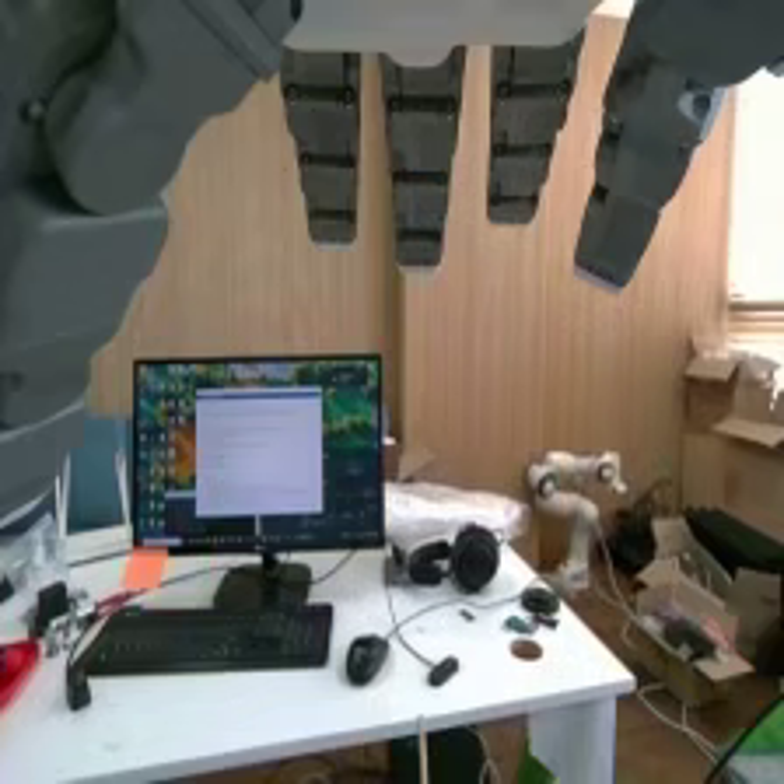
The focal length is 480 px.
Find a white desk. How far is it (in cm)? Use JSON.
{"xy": [491, 701], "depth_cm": 76.5}
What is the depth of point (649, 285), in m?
3.04
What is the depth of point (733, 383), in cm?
294.6
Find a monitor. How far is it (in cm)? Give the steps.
Location: (260, 460)
Opposite edges: (134, 456), (383, 456)
Apparent size = 383 - 134 = 249 px
Actual size ≈ 53.1 cm
Depth = focal length × actual size / apparent size = 480 × 53.1 / 249 = 102.4 cm
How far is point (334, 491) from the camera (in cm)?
104.2
